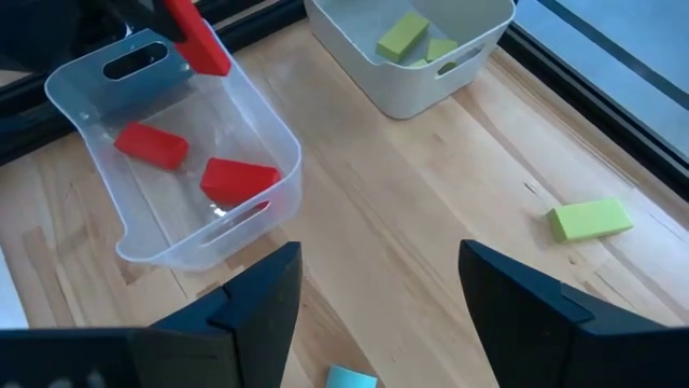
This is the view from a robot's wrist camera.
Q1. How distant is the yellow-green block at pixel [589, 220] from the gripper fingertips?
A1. Close to 27.2 centimeters.

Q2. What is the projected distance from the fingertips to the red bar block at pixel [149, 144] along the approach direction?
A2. 22.7 centimeters in the pointing direction.

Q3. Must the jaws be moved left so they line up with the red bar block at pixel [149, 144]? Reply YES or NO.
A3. YES

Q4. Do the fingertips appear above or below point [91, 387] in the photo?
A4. The fingertips appear above point [91, 387] in the photo.

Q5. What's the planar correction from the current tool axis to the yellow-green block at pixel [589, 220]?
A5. Move the gripper 19.4 centimeters right and 7.0 centimeters down.

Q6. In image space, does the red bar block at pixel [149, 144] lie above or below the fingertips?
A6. In the image, the red bar block at pixel [149, 144] is above the fingertips.

